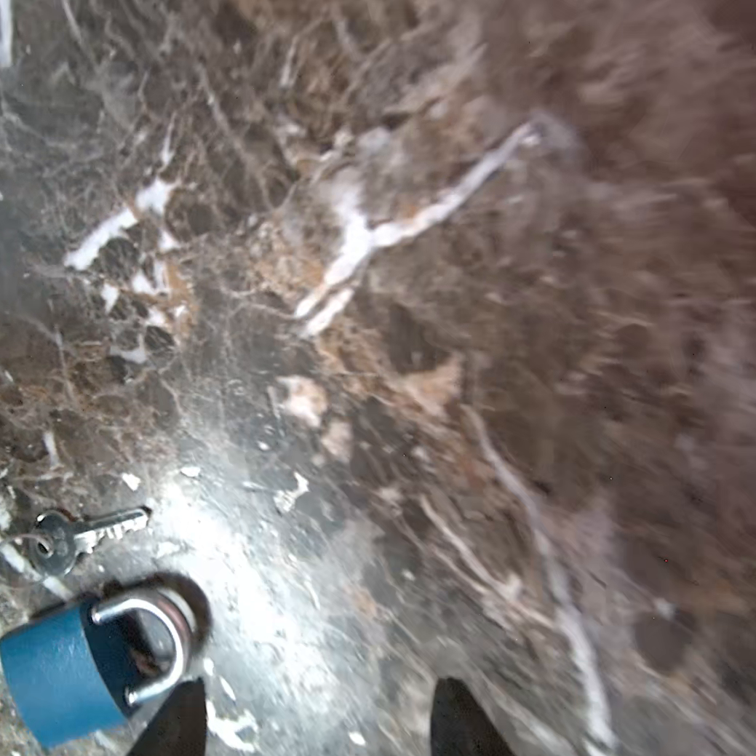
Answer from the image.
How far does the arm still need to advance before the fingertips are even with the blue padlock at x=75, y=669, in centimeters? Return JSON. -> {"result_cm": 4.0}
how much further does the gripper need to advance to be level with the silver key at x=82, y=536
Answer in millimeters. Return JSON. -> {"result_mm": 63}
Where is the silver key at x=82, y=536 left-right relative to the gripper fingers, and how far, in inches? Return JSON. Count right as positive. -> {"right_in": -2.8}
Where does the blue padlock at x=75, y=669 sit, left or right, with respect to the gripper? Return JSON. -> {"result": "left"}
